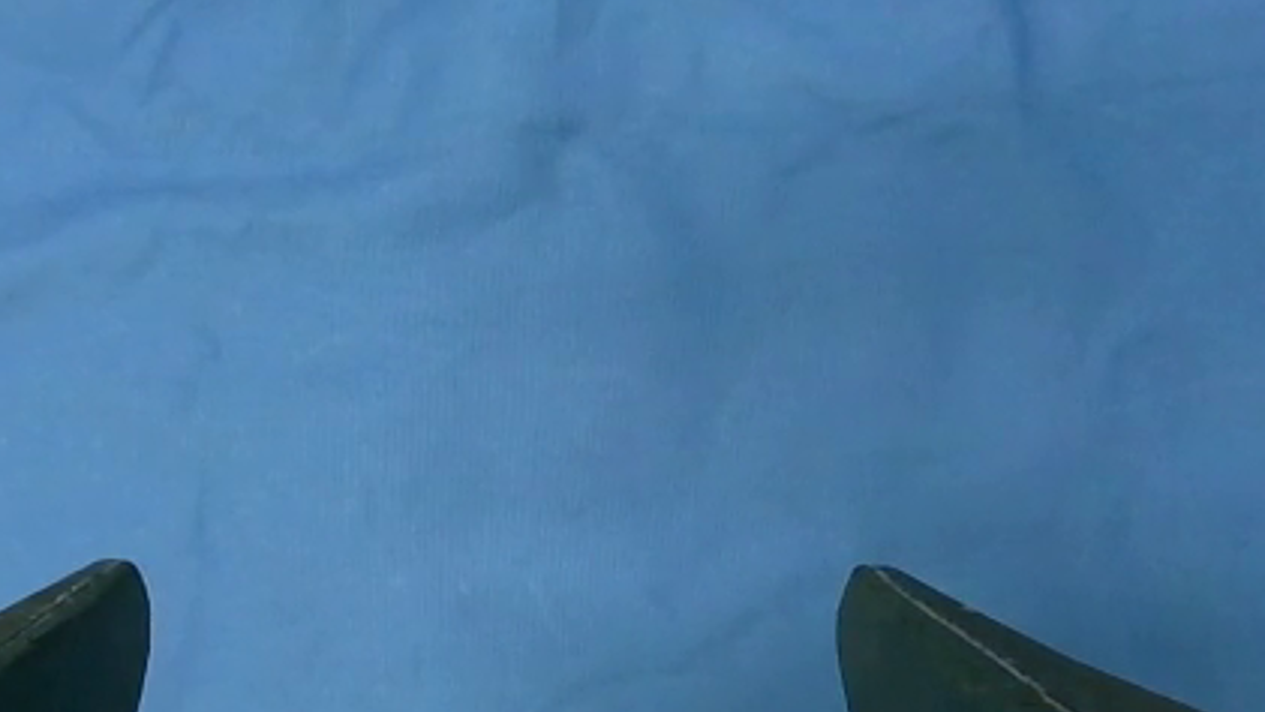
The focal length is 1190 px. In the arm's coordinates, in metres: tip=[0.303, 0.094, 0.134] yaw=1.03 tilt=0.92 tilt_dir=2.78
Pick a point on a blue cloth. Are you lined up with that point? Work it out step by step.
Blue cloth: at (803, 142)
Spot straight below the gripper: (606, 520)
Error right in the picture ≈ 0.045 m
Error up in the picture ≈ 0.088 m
Picture right, in the arm's axes = (cos(yaw), sin(yaw)) = (cos(1.03), sin(1.03)) = (0.515, 0.857)
Picture up, in the arm's axes = (-sin(yaw), cos(yaw)) = (-0.857, 0.515)
Move = error right * picture right + error up * picture up = 0.045 * (0.515, 0.857) + 0.088 * (-0.857, 0.515) = (-0.052, 0.084) m
Goal = tip + move = (0.303, 0.094) + (-0.052, 0.084) = (0.251, 0.178) m
Length of the move = sqrt((-0.052)^2 + 0.084^2) = 0.099 m
Lined up (within 0.02 m)? 0.099 >= 0.02, so no
